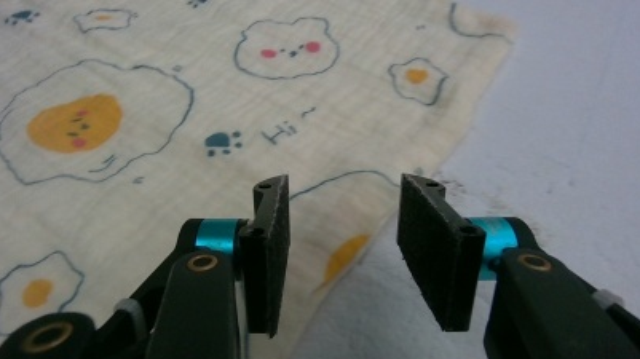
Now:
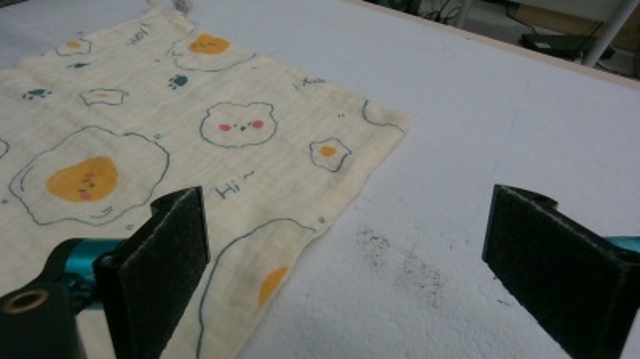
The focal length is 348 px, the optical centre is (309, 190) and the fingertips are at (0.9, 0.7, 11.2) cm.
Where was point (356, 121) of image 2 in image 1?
[443, 33]
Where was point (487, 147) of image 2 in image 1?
[593, 59]
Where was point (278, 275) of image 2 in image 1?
[355, 244]
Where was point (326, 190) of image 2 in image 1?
[422, 129]
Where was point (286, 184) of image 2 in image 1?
[364, 123]
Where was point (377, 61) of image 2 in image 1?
out of view
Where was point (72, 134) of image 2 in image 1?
[64, 69]
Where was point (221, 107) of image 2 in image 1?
[259, 27]
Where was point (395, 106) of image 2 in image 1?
[492, 9]
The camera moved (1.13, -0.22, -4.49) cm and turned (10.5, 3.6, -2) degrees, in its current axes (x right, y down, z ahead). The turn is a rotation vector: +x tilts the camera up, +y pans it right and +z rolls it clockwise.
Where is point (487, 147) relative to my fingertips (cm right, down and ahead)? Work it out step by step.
Same point in image 1: (593, 59)
Lens distortion: small
With the camera's turn undone = (593, 59) rotated by (-10.5, -3.6, 2) degrees = (550, 141)
Disparity in x = 550 - 487 = 63 px
Pixels from centre = 550 - 309 = 241 px
Depth = (focal length * move right - pixels from centre * move ahead) / disparity = (348 * 1.13 - 241 * (-4.49)) / 63 = (393.24 - (-1082.09)) / 63 = 1475.33 / 63 = 23.4 cm
Right of the camera = (x - centre x) * depth / focal length = (487 - 309) * 23.4 / 348 = 12.0 cm
Down from the camera = (y - centre y) * depth / focal length = (147 - 190) * 23.4 / 348 = -2.9 cm
From the fingertips = (right, down, depth) - fingertips = (12.0, -2.9, 23.4) - (0.9, 0.7, 11.2) = (11.1, -3.6, 12.2) cm
Would the fingertips close on that exact spot? no
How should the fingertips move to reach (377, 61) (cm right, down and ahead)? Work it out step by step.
Same point in image 1: out of view, so can't triangulate
Depth ≈ 31.2 cm
Right of the camera = (x - centre x) * depth / focal length = (377 - 309) * 31.2 / 348 = 6.1 cm
Down from the camera = (y - centre y) * depth / focal length = (61 - 190) * 31.2 / 348 = -11.6 cm
From the fingertips = (right, down, depth) - fingertips = (6.1, -11.6, 31.2) - (0.9, 0.7, 11.2) = (5.2, -12.3, 20.0) cm
Would the fingertips close on that exact spot? no
